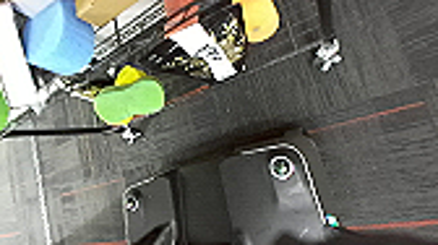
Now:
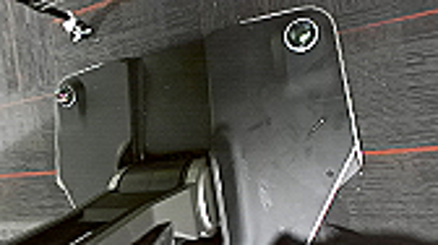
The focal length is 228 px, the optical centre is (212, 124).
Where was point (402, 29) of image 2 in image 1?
[380, 123]
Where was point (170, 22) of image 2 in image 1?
[197, 124]
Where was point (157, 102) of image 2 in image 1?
[193, 206]
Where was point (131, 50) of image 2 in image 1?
[170, 147]
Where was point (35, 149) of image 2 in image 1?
[107, 224]
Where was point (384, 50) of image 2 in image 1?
[368, 140]
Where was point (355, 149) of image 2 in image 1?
out of view
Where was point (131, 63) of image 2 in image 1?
[172, 178]
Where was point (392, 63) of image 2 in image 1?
[377, 150]
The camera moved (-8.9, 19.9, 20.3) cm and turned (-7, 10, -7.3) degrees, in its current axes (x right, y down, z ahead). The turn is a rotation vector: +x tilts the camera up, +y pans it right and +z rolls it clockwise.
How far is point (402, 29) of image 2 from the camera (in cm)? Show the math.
Match in image 1: (380, 123)
Lens distortion: small
With the camera's turn undone = (380, 123) rotated by (7, -10, 7.3) degrees = (326, 113)
Parallax in y = 113 - 29 = 84 px
Pixels from centre = 113 - 124 = -11 px
Depth = (focal length * move down - pixels from centre * move ahead) / parallax = (228 * 19.9 - (-11) * 20.3) / 84 = (4537.2 - (-223.3)) / 84 = 4760.5 / 84 = 56.7 cm
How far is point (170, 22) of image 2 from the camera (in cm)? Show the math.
Match in image 1: (197, 124)
Lens distortion: small
With the camera's turn undone = (197, 124) rotated by (7, -10, 7.3) degrees = (158, 91)
Parallax in y = 91 - 22 = 69 px
Pixels from centre = 91 - 124 = -33 px
Depth = (focal length * move down - pixels from centre * move ahead) / parallax = (228 * 19.9 - (-33) * 20.3) / 69 = (4537.2 - (-669.9)) / 69 = 5207.1 / 69 = 75.5 cm
